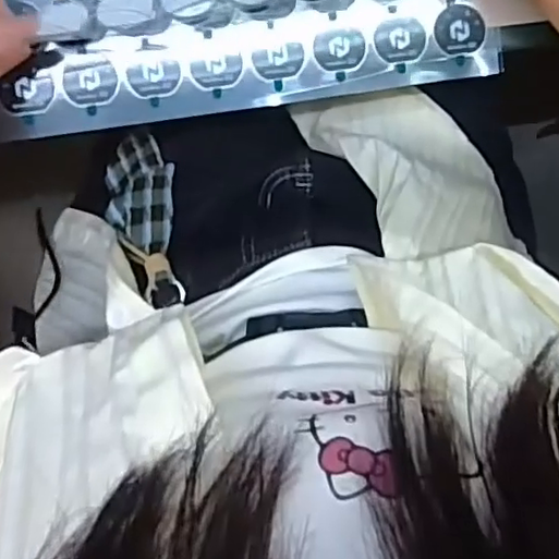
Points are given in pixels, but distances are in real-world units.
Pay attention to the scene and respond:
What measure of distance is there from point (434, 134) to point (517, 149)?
88 millimetres

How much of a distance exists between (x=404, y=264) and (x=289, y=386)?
0.271 ft

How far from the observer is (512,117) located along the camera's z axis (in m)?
0.469

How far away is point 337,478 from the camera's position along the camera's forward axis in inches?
8.64

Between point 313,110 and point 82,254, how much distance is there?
7.07 inches

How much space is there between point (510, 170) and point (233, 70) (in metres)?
0.269

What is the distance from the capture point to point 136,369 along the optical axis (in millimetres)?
258

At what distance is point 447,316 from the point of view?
0.845ft

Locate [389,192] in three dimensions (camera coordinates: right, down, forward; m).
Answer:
(0.061, -0.049, 0.365)

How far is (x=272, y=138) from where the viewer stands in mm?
449

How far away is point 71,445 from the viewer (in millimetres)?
247

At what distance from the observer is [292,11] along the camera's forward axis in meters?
0.291

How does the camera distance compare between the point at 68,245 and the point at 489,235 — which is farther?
the point at 68,245

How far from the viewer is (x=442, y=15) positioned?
29.6 centimetres

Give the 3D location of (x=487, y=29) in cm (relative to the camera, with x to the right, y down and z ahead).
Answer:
(9.8, -11.7, 29.5)

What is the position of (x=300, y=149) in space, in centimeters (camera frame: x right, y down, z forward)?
(1.4, -8.9, 44.8)

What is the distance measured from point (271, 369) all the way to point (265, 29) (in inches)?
5.90

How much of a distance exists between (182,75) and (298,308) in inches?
4.88

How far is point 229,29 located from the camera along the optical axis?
11.51 inches
